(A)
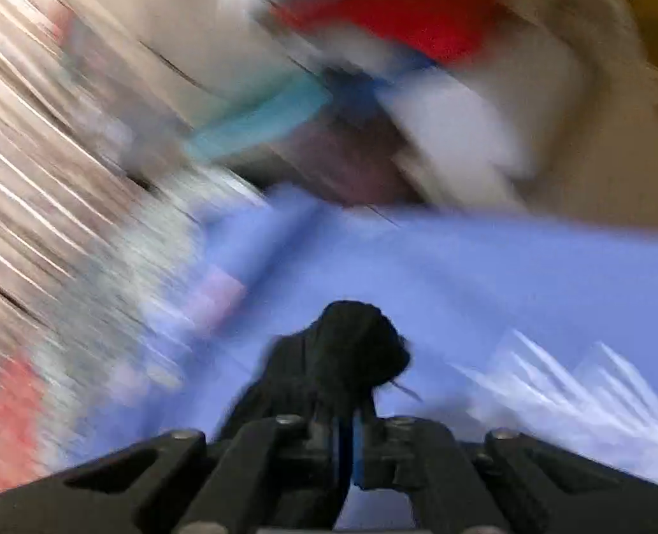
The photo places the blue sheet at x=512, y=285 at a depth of 329 millimetres.
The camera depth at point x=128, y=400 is 548 millimetres.
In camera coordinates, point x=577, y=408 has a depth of 233 millimetres.
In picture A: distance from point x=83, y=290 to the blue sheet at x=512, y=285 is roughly 734 millimetres
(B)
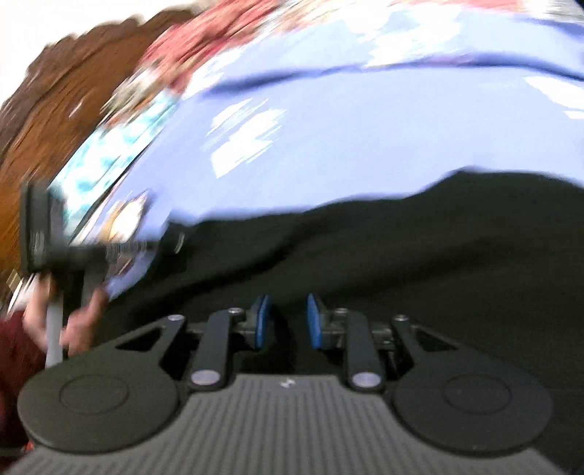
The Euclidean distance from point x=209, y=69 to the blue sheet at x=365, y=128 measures 699 millimetres.
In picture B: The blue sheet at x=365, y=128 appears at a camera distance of 279 millimetres.
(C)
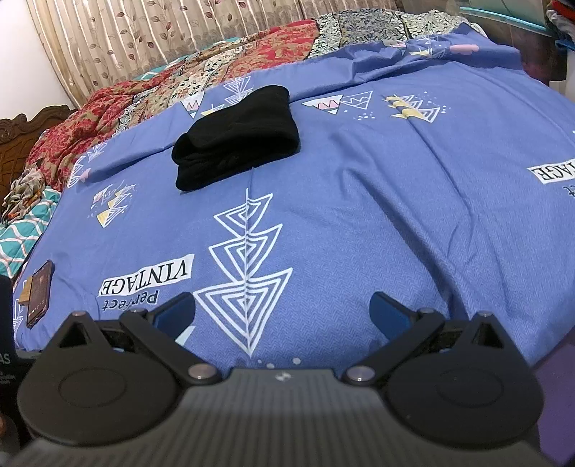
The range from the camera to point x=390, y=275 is 189 millimetres.
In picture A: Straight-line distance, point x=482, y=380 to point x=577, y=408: 68 millimetres.
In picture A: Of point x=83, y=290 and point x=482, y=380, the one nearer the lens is point x=482, y=380.
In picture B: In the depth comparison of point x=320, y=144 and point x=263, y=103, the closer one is point x=320, y=144.
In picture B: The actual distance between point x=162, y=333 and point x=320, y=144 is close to 271 millimetres.
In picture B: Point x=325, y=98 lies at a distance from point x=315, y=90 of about 51 millimetres.
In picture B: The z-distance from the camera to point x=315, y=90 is 403 millimetres.
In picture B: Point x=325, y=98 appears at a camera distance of 368 millimetres.
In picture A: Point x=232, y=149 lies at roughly 527 millimetres from the camera.
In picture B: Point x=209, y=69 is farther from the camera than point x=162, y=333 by 664 millimetres.
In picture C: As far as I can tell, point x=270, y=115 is 370 millimetres from the camera.
